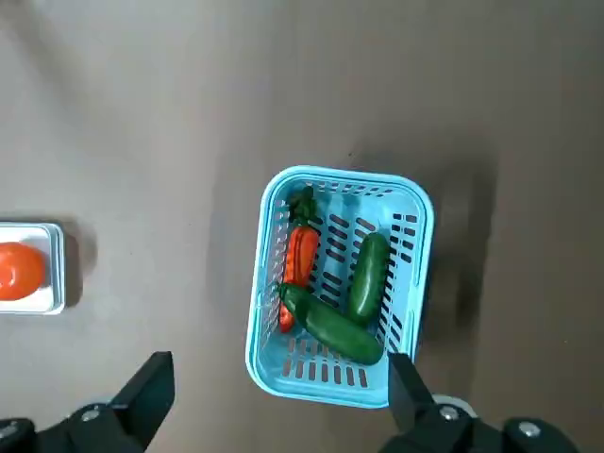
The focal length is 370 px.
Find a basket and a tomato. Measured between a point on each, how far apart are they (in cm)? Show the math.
Basket: pixel (344, 177), depth ≈ 41.6 cm
Tomato: pixel (20, 269), depth ≈ 51.4 cm
Gap in the image plane ≈ 46.4 cm
Depth gap = 51.4 − 41.6 = 9.8 cm
Total distance = √(gap in the image plane² + depth gap²) = √(46.4² + 9.8²) = 47.4 cm
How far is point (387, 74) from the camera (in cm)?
55.6
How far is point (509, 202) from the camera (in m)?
0.56
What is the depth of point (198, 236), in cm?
58.6
